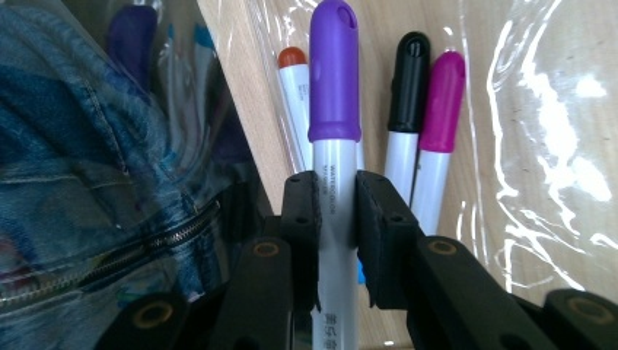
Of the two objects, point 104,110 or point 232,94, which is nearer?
point 232,94

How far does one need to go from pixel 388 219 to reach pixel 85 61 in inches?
9.65

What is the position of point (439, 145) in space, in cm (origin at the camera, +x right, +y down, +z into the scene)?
(6.3, -1.4, 15.2)

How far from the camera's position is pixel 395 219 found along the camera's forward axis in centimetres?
7.9

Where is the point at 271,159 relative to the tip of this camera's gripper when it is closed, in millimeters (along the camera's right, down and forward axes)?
(-30, -15, 72)

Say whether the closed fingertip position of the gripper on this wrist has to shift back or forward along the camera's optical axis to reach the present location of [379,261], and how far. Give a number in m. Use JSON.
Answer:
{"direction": "back", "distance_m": 0.035}

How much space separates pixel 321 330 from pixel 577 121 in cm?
16.1

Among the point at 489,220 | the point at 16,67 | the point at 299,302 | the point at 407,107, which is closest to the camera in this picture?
the point at 299,302

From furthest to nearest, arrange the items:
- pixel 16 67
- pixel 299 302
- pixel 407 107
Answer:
pixel 16 67 → pixel 407 107 → pixel 299 302

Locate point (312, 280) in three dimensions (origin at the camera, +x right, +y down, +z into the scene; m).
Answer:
(0.001, 0.026, 0.078)

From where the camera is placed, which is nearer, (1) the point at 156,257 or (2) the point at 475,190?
(2) the point at 475,190

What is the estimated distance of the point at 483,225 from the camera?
0.574ft

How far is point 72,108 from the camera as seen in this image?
0.670 ft

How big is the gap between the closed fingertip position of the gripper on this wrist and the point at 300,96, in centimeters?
6.9

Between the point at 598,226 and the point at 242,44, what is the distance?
0.698 feet

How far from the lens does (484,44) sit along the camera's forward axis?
0.508ft

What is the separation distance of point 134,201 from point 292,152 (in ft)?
0.392

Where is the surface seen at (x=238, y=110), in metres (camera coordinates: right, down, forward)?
(-0.040, -0.037, 0.181)

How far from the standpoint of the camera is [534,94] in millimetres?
157

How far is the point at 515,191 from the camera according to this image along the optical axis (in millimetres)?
168

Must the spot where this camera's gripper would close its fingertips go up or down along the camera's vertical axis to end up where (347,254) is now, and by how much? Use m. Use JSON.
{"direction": "down", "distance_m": 0.019}

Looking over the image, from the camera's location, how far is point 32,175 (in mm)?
166

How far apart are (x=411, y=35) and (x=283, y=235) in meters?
0.121

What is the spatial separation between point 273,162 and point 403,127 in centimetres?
7.5

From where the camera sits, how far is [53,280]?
0.534 ft

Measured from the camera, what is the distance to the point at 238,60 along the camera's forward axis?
175 mm

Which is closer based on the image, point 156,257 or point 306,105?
point 306,105
